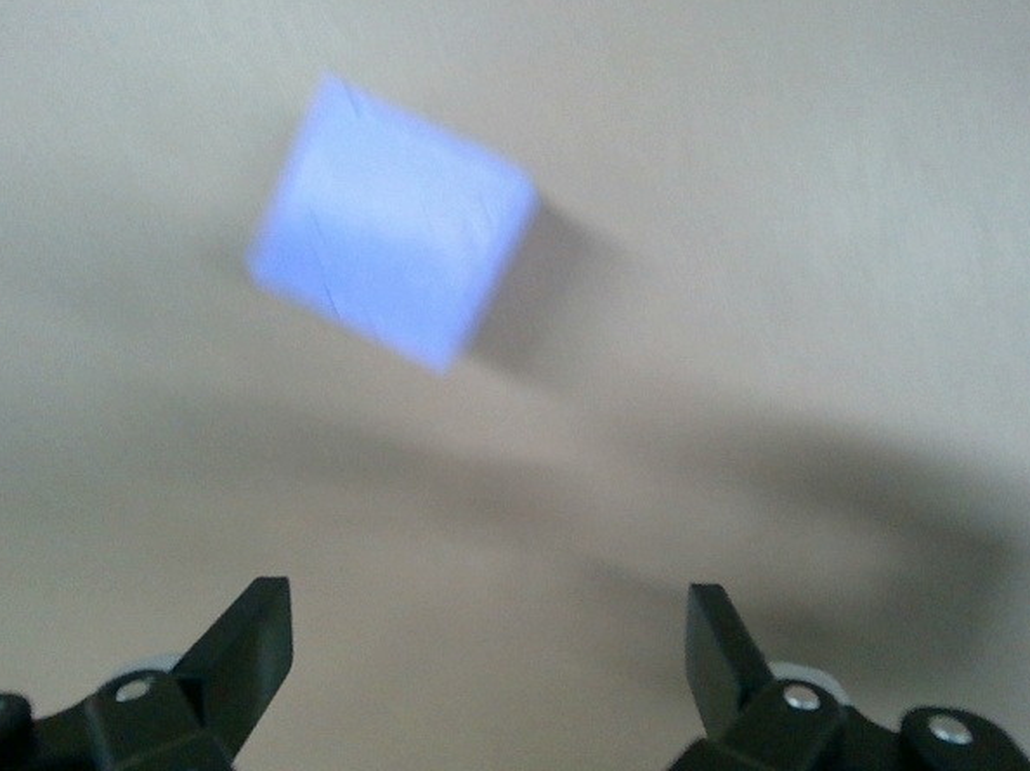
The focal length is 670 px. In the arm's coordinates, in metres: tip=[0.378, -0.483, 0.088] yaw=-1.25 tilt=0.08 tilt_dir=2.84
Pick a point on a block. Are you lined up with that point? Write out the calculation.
Block: pixel (394, 226)
Spot straight below the gripper: (517, 487)
Gap right in the picture ≈ -0.027 m
Gap up in the picture ≈ 0.096 m
Picture right, in the arm's axes = (cos(yaw), sin(yaw)) = (cos(-1.25), sin(-1.25)) = (0.315, -0.949)
Picture up, in the arm's axes = (-sin(yaw), cos(yaw)) = (0.949, 0.315)
Move = gap right * picture right + gap up * picture up = -0.027 * (0.315, -0.949) + 0.096 * (0.949, 0.315) = (0.083, 0.056) m
Goal = tip + move = (0.378, -0.483) + (0.083, 0.056) = (0.461, -0.427) m
Distance to move = sqrt(0.083^2 + 0.056^2) = 0.100 m
Lined up (within 0.02 m)? 0.100 >= 0.02, so no
